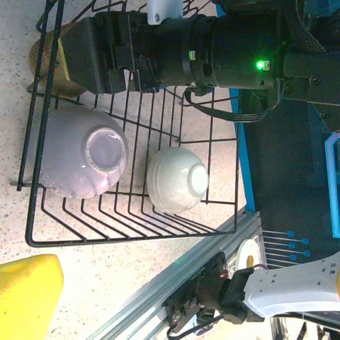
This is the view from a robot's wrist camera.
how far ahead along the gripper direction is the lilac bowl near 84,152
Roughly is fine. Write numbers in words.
Nineteen centimetres
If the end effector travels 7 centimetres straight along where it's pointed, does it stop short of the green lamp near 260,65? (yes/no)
Yes
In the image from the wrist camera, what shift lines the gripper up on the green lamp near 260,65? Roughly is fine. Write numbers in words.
Right: four centimetres and up: five centimetres
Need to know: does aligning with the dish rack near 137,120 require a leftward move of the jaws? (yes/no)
Yes
